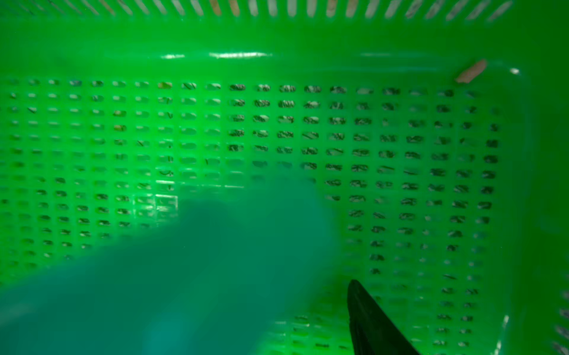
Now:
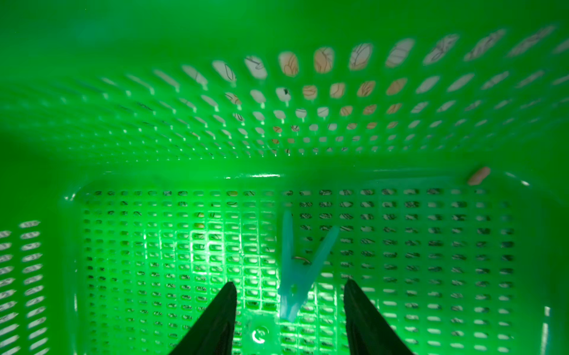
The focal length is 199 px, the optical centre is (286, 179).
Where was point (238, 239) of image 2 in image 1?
[173, 149]
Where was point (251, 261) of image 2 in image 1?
[189, 177]
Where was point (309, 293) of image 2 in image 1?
moved
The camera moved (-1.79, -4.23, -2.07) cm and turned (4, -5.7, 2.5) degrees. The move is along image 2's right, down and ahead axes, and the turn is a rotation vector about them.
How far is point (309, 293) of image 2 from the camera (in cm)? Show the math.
In image 1: it moved, so can't triangulate
Depth by eye: about 12.6 cm
